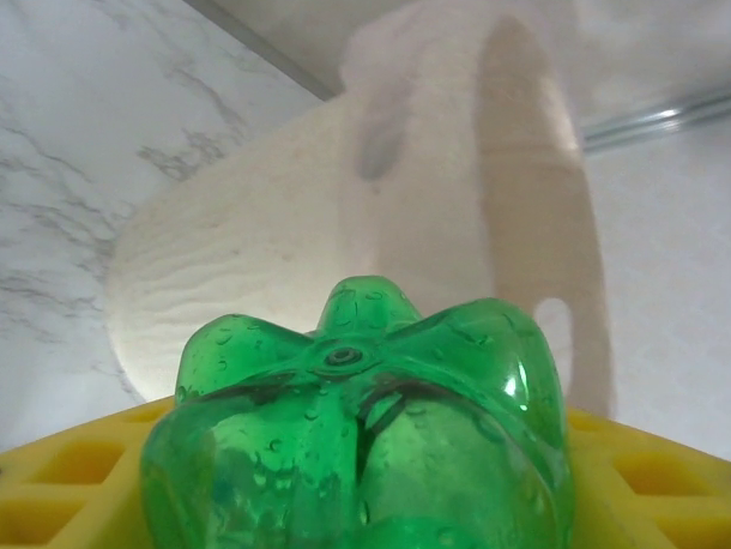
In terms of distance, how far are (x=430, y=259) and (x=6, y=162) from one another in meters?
0.302

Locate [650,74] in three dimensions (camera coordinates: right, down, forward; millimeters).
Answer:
(375, -263, 618)

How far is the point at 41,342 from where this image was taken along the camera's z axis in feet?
1.006

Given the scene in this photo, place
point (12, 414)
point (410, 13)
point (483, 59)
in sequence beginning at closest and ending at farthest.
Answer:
point (483, 59)
point (410, 13)
point (12, 414)

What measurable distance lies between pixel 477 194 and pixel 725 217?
67.4 cm

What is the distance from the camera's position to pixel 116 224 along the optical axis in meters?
0.359

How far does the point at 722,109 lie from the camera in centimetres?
66.0

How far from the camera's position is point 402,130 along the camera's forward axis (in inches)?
7.10

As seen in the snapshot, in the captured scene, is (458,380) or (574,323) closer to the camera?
(458,380)

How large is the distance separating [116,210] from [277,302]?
21.5 cm

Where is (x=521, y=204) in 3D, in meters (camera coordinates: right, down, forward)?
(0.129, -0.058, 0.387)

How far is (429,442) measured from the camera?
5.6cm

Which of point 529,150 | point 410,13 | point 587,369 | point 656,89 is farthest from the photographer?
point 656,89

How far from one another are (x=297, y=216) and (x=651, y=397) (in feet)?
2.146

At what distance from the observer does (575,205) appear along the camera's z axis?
37.0 centimetres

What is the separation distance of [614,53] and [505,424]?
0.658 m

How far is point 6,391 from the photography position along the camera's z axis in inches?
11.31

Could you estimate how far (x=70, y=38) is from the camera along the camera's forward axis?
0.349m

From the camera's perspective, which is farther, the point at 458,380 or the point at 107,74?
the point at 107,74

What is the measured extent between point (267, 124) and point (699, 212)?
23.91 inches

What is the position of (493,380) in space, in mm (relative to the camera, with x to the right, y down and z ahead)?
(18, 15, 66)

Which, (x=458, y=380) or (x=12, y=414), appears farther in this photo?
(x=12, y=414)

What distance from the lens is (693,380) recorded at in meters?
0.636
